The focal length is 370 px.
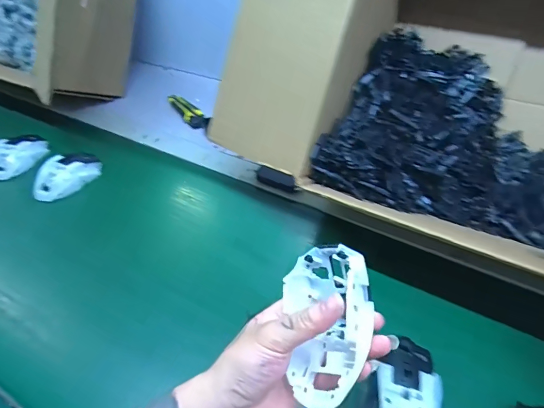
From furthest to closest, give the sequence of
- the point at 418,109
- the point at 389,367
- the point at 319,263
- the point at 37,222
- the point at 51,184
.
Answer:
1. the point at 37,222
2. the point at 51,184
3. the point at 418,109
4. the point at 389,367
5. the point at 319,263

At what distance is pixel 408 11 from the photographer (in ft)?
1.885

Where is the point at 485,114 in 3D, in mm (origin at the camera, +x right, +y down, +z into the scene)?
(284, -119, 492)

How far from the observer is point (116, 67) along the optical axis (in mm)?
840

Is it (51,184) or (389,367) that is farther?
(51,184)

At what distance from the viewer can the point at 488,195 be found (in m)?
0.479

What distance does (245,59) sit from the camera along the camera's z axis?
68.5 cm

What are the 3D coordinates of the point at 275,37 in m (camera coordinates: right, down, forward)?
(0.006, -0.323, 0.717)

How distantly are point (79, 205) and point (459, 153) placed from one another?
695 mm

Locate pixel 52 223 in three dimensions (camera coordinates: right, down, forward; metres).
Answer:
(-0.427, 0.038, 0.721)

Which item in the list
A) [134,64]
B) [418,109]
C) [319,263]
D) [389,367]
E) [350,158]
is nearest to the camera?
[319,263]

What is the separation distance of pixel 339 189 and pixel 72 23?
0.620 m

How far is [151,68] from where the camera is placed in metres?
0.929

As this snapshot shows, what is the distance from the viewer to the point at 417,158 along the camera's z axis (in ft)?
1.540

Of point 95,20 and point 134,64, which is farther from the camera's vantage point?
point 134,64

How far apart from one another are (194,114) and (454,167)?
1.633ft

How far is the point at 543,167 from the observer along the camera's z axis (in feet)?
1.600

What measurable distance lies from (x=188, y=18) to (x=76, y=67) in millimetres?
334

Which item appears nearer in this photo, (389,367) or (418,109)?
(389,367)

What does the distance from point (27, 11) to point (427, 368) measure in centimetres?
100.7

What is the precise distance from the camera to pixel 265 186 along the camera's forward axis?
2.041 feet

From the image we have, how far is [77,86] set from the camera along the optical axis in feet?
2.513

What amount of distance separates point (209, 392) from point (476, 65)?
523 mm
